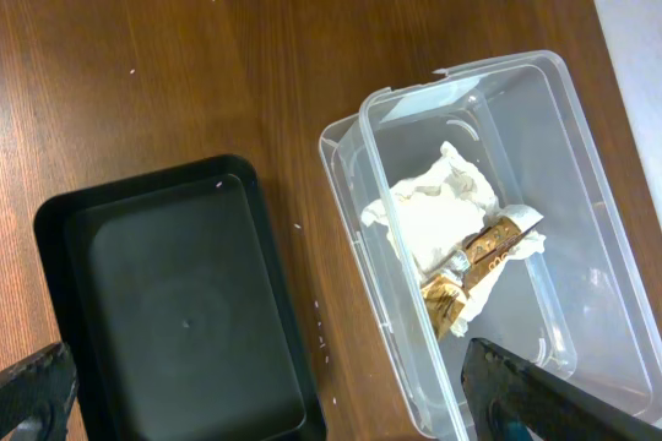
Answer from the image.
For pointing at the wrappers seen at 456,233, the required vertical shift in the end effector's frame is down.
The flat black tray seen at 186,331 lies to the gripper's left.
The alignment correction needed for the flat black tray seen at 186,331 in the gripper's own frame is 8.0 centimeters to the left and 17.8 centimeters down.
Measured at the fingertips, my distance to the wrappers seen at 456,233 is 32.9 centimeters.
